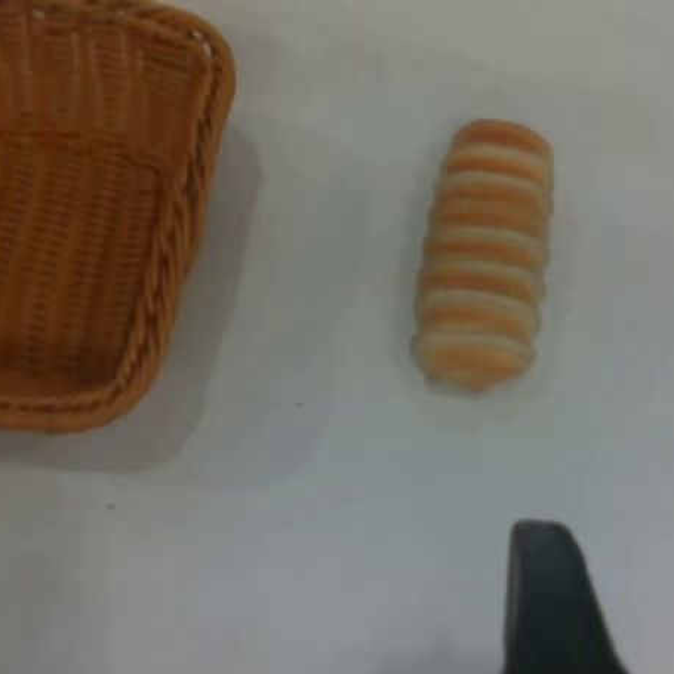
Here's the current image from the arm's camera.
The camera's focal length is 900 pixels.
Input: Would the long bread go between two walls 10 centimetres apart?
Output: Yes
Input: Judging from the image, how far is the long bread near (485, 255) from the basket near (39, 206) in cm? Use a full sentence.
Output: Going straight from the long bread to the basket covers 23.3 centimetres.
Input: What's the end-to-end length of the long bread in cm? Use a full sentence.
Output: From one end to the other, the long bread is roughly 14.0 centimetres.
